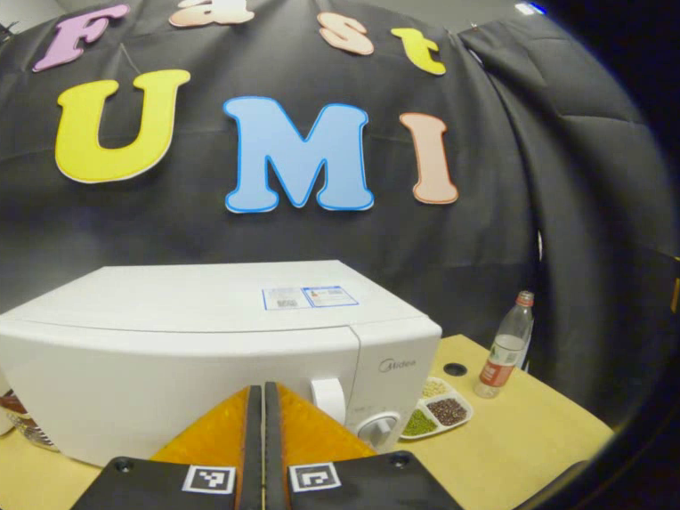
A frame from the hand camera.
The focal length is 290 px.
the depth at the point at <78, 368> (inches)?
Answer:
Its depth is about 5.1 inches.
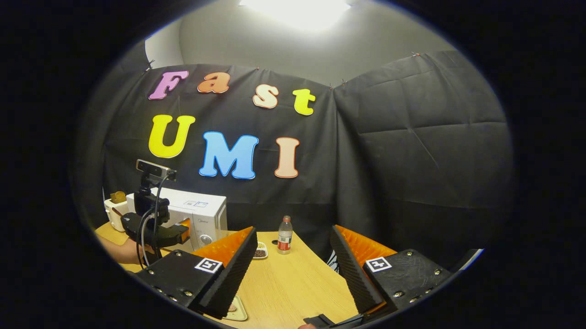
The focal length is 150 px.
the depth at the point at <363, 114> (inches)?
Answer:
Its depth is about 30.9 inches.
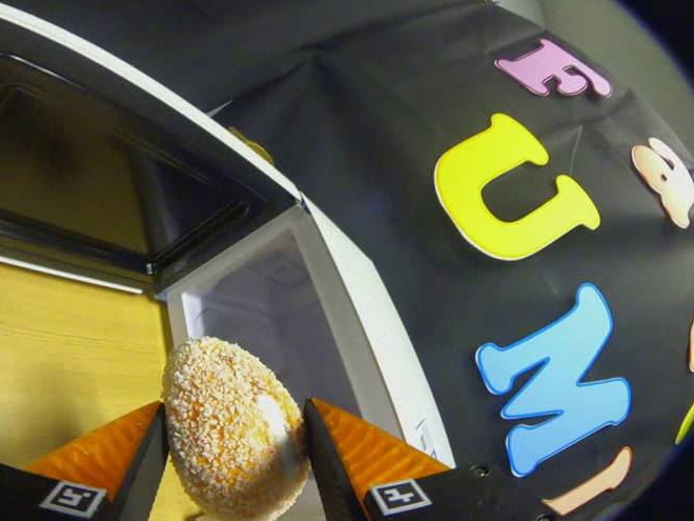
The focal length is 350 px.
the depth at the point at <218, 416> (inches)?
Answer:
Its depth is about 4.1 inches.
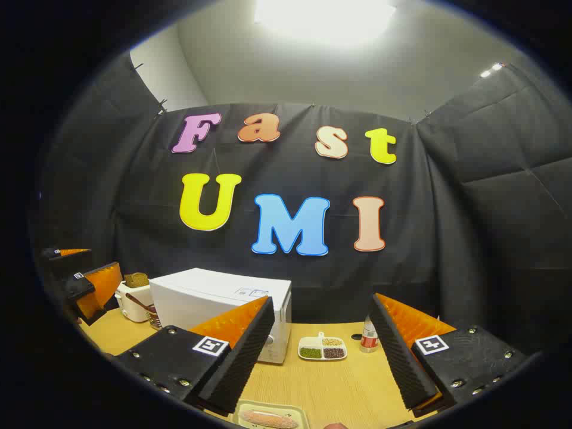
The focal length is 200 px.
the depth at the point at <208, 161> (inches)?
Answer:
Its depth is about 37.4 inches.
